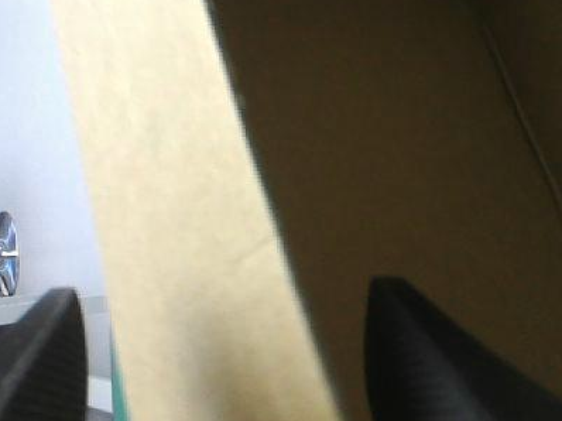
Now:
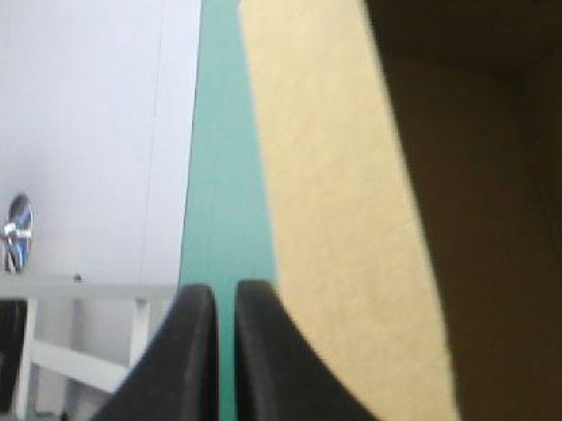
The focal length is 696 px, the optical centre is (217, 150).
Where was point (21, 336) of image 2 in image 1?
hidden
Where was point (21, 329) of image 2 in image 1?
hidden
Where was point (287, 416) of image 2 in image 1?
on the gripper
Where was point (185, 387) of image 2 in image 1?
on the gripper
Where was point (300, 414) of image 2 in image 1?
on the gripper
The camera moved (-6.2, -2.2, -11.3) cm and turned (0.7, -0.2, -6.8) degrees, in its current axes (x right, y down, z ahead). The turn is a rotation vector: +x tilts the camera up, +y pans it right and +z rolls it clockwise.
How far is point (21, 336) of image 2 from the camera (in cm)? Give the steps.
In image 1: hidden, so can't triangulate
Depth ≈ 290.1 cm
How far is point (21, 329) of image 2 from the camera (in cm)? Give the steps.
In image 1: hidden, so can't triangulate
Depth ≈ 290.2 cm
